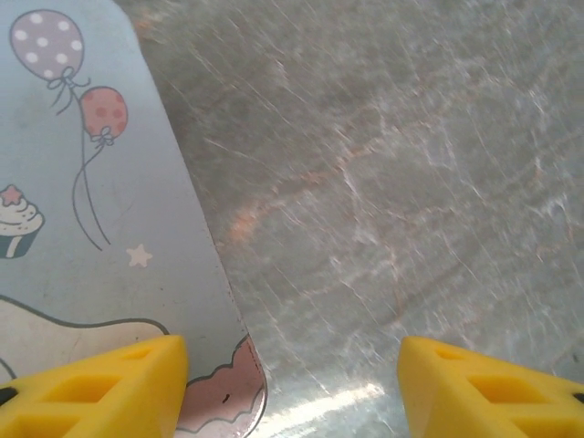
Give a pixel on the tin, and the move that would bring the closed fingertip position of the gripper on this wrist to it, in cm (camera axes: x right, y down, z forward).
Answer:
(91,227), offset (-4.7, -3.3, -1.1)

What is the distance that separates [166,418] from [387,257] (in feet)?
0.475

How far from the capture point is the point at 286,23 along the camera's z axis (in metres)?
0.183

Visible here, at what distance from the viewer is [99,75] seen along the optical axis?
0.286ft

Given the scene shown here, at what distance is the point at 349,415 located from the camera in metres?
0.189

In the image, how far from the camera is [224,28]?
0.174m

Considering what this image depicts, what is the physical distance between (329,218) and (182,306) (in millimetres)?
113

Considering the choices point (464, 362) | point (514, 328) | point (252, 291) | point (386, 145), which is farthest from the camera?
point (514, 328)

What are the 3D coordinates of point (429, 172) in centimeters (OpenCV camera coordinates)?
(8.2, -2.7, 20.6)

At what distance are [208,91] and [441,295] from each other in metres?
0.168

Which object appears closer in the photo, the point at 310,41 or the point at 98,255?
the point at 98,255

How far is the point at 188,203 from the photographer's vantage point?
9.3 cm

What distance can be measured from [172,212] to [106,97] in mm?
32

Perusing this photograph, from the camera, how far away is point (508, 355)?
221 millimetres

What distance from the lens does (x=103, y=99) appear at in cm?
8.7

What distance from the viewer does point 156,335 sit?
3.40 inches

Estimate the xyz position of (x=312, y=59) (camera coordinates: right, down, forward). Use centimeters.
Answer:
(1.3, -8.4, 18.7)

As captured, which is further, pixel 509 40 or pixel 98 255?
pixel 509 40
